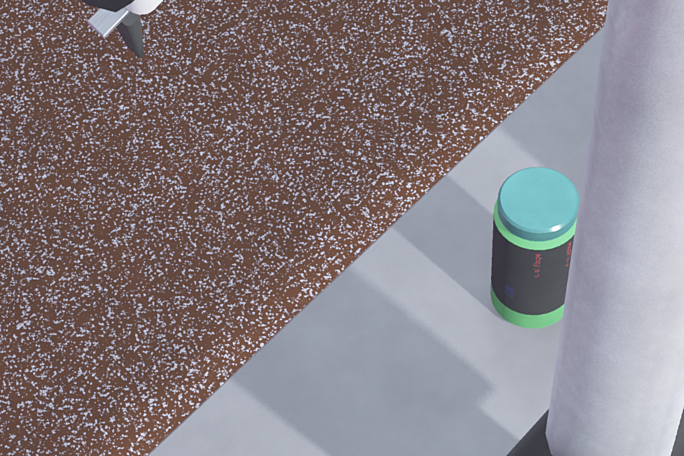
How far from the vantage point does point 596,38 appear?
5.590 feet

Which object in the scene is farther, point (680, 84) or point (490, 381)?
point (490, 381)

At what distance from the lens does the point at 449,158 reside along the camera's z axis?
110.14 inches

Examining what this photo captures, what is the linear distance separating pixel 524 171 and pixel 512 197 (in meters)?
0.03

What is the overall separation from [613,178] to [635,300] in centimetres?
9.9

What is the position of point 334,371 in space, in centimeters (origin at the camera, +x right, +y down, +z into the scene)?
(-0.6, 11.2, 152.6)

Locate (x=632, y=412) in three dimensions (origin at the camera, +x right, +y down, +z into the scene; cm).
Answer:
(17.1, 10.8, 114.5)

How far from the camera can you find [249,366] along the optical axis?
1.53 metres

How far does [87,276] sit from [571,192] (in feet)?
4.50

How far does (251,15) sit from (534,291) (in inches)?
61.02

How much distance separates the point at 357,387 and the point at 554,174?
0.23 metres

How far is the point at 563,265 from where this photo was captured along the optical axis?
4.825 feet

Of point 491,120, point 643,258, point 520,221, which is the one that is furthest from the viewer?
point 491,120

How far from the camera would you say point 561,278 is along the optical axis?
1.49m

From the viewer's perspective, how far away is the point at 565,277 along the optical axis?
1488 millimetres

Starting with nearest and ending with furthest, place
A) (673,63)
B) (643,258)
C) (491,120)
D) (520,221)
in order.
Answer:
(673,63) → (643,258) → (520,221) → (491,120)

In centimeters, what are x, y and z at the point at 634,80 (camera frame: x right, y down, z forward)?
(13.5, -6.8, 89.8)

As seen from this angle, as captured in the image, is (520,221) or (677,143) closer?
(677,143)

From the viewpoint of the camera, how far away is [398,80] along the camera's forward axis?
2.88 m

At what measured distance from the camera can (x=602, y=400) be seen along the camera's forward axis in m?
1.14

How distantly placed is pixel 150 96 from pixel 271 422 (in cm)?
144.2

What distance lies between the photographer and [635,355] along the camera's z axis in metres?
1.09
